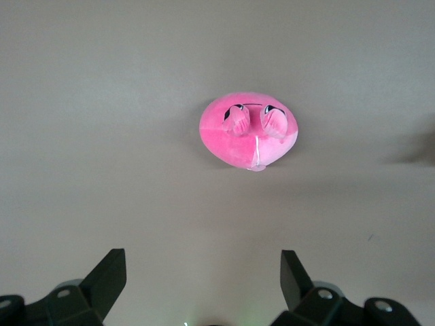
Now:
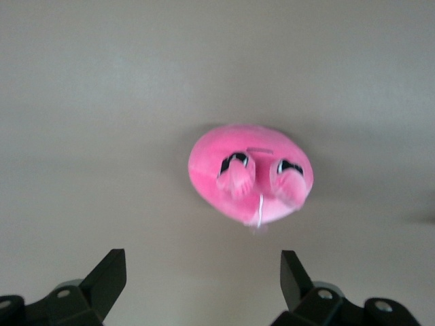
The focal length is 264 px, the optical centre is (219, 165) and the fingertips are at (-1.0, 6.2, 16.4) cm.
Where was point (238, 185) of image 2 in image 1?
[237, 122]
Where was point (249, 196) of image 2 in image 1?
[248, 139]
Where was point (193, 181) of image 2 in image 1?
[204, 140]
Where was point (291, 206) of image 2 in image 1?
[279, 140]
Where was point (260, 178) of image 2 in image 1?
[254, 123]
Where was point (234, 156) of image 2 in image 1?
[232, 106]
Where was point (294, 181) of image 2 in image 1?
[277, 115]
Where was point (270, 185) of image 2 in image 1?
[261, 124]
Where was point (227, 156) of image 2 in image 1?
[228, 109]
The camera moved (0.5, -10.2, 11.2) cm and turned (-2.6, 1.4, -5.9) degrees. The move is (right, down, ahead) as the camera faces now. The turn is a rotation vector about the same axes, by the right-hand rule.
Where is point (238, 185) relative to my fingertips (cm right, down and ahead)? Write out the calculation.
In image 1: (237, 122)
Lens distortion: small
With the camera's turn undone = (237, 122) rotated by (2.6, -1.4, 5.9) degrees = (236, 111)
Shift in y = 111 − 185 = -74 px
Pixels from centre = 111 − 165 = -54 px
Depth = (focal length × move down − pixels from centre × move ahead) / shift = (264 × (-10.2) − (-54) × 11.2) / (-74) = (-2692.8 − (-604.8)) / (-74) = -2088 / (-74) = 28.2 cm
Right of the camera = (x − centre x) × depth / focal length = (238 − 219) × 28.2 / 264 = 2.0 cm
Down from the camera = (y − centre y) × depth / focal length = (185 − 165) × 28.2 / 264 = 2.1 cm
From the fingertips = (right, down, depth) − fingertips = (2.0, 2.1, 28.2) − (-1.0, 6.2, 16.4) = (3.0, -4.1, 11.8) cm
Between the fingers? no
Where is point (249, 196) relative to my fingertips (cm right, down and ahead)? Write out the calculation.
In image 1: (248, 139)
Lens distortion: small
With the camera's turn undone = (248, 139) rotated by (2.6, -1.4, 5.9) degrees = (245, 130)
Shift in y = 130 − 196 = -66 px
Pixels from centre = 130 − 165 = -35 px
Depth = (focal length × move down − pixels from centre × move ahead) / shift = (264 × (-10.2) − (-35) × 11.2) / (-66) = (-2692.8 − (-392)) / (-66) = -2300.8 / (-66) = 34.9 cm
Right of the camera = (x − centre x) × depth / focal length = (249 − 219) × 34.9 / 264 = 4.0 cm
Down from the camera = (y − centre y) × depth / focal length = (196 − 165) × 34.9 / 264 = 4.1 cm
From the fingertips = (right, down, depth) − fingertips = (4.0, 4.1, 34.9) − (-1.0, 6.2, 16.4) = (5.0, -2.1, 18.5) cm
Between the fingers? no
